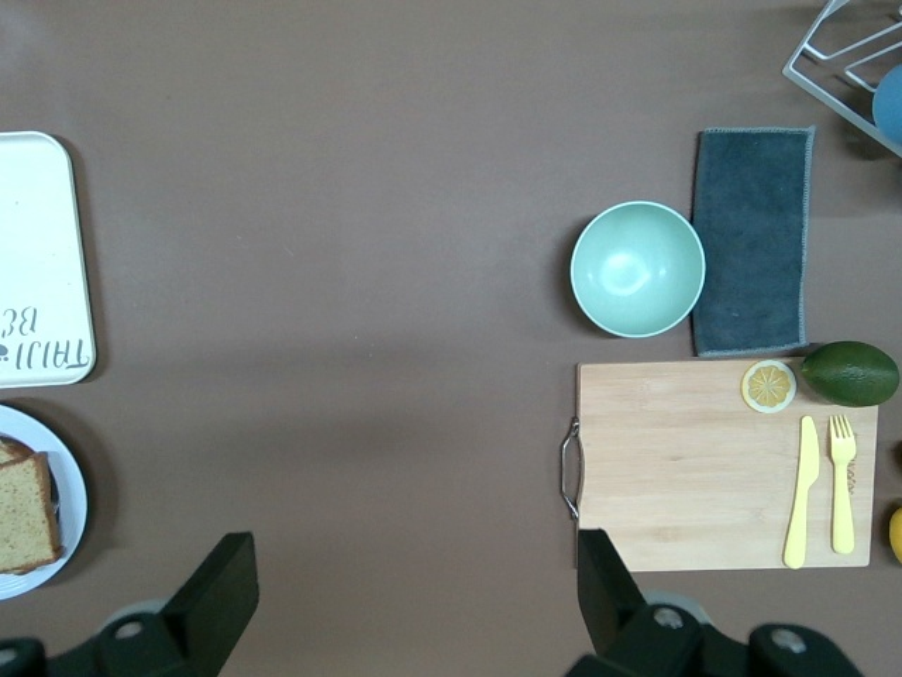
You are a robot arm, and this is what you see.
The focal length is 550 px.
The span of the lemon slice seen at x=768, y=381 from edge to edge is 5.8 centimetres.
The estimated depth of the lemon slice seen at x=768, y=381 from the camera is 58.5 centimetres.
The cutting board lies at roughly 59.7 centimetres from the camera.
